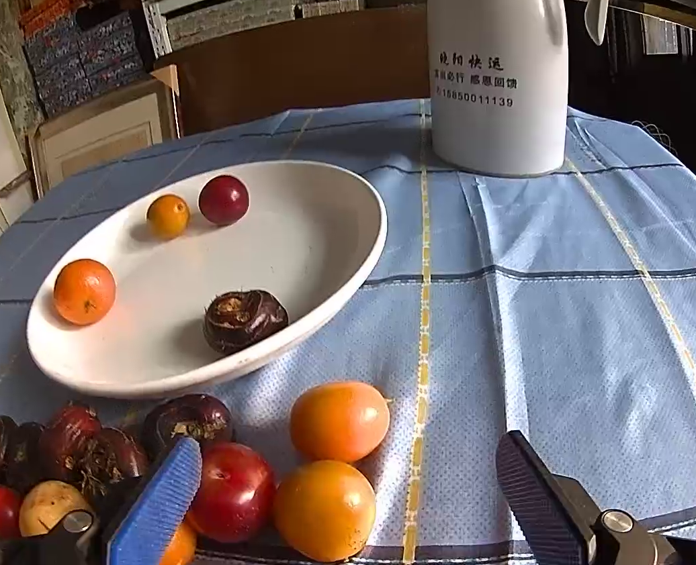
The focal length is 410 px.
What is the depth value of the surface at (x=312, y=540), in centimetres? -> approximately 11.8 cm
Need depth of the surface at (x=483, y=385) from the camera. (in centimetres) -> approximately 18.4 cm
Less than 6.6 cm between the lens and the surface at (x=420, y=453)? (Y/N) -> N
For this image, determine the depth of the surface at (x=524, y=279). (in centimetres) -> approximately 23.9 cm
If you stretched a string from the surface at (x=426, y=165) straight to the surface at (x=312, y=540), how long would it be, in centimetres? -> approximately 34.7 cm
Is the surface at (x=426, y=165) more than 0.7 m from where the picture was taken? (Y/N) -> N
